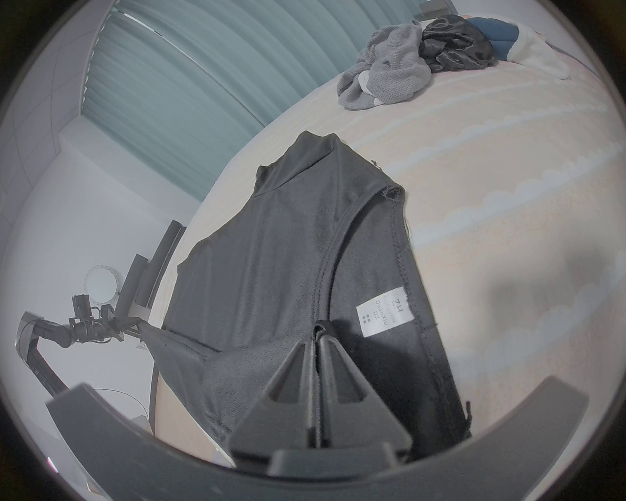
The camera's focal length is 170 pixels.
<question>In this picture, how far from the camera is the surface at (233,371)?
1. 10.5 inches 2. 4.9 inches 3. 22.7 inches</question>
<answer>2.</answer>
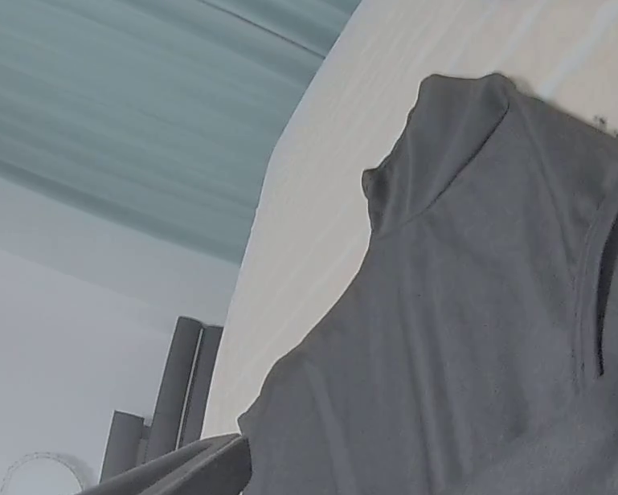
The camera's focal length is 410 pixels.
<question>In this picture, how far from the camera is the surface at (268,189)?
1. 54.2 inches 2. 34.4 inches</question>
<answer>1.</answer>
